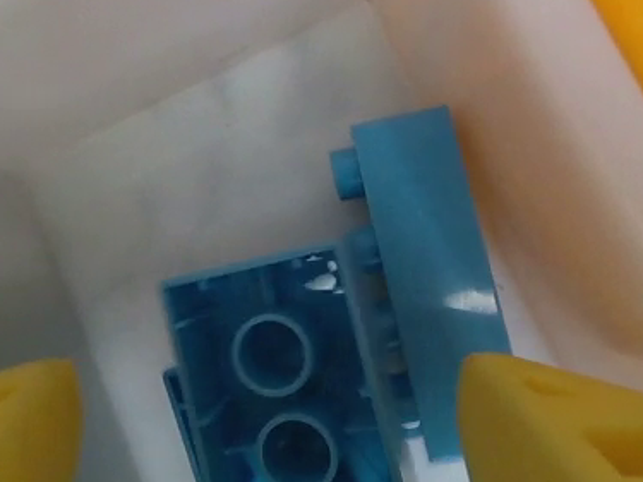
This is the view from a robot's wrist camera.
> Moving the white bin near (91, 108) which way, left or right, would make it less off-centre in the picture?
right
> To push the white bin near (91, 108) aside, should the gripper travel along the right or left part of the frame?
left
